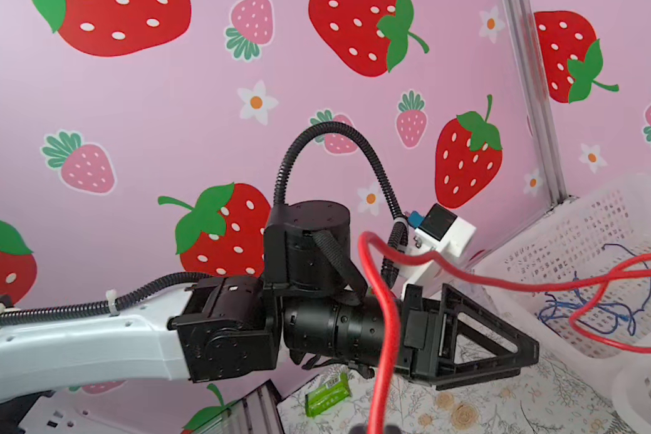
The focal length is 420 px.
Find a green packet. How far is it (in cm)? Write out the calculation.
Location: (331, 392)
Edges: (305, 406), (348, 381)
Size in pixels = √((348 − 305)² + (406 − 381)²) = 50 px
Real size ≈ 7.9 cm
Depth = focal length × real size / size in pixels = 420 × 7.9 / 50 = 66.4 cm
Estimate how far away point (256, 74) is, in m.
0.66
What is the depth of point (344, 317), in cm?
34.7
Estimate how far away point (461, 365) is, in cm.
29.7
